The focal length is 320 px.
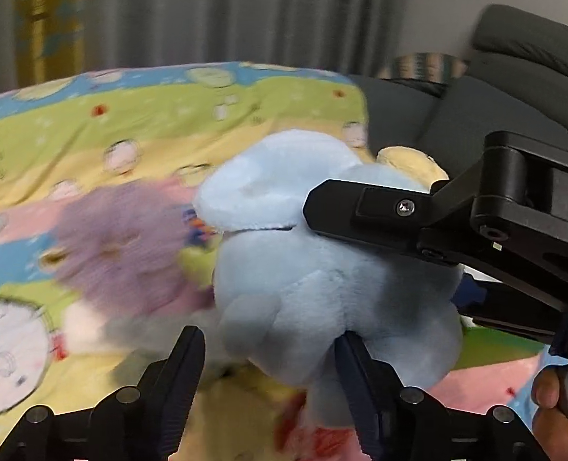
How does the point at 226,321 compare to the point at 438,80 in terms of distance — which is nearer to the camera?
the point at 226,321

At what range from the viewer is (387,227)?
0.081 meters

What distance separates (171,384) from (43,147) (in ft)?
2.014

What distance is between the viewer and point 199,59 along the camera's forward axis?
0.930 metres

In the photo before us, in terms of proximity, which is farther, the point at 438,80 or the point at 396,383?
the point at 438,80

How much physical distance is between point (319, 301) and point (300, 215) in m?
0.029

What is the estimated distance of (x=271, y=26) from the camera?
0.984 m

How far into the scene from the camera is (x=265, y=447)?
0.215 meters

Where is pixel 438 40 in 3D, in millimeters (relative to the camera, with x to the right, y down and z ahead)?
(681, -841, 1124)

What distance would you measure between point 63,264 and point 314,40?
1217 millimetres

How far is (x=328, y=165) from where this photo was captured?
4.49 inches

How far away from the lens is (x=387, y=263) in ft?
0.317

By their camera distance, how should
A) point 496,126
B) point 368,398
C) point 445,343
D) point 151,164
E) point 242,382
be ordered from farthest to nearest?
point 496,126 > point 151,164 > point 242,382 > point 445,343 > point 368,398

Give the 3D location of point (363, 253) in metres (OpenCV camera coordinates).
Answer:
(0.025, 0.007, 0.098)

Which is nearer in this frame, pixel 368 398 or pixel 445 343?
pixel 368 398

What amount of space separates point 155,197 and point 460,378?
345mm

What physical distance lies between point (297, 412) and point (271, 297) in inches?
6.41

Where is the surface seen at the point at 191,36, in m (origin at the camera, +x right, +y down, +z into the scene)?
(-0.288, -0.630, 0.877)

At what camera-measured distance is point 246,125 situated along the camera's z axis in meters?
0.661

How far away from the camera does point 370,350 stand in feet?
0.330

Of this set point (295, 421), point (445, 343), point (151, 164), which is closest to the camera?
point (445, 343)

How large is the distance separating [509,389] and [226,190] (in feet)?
1.213

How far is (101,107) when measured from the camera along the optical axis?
1.695 ft
